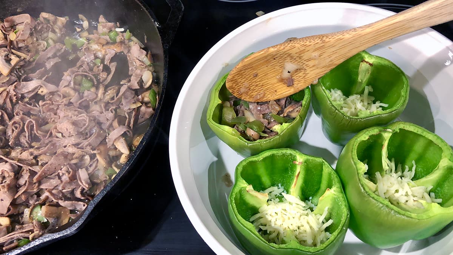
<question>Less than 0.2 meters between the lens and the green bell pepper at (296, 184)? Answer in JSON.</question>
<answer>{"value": false}</answer>
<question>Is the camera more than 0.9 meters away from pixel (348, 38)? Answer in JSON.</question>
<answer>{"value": false}</answer>
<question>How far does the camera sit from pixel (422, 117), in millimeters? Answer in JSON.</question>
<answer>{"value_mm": 385}</answer>
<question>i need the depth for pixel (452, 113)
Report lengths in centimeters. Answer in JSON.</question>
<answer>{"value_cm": 36.1}</answer>
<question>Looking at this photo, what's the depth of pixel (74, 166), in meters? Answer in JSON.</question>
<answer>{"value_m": 0.388}</answer>
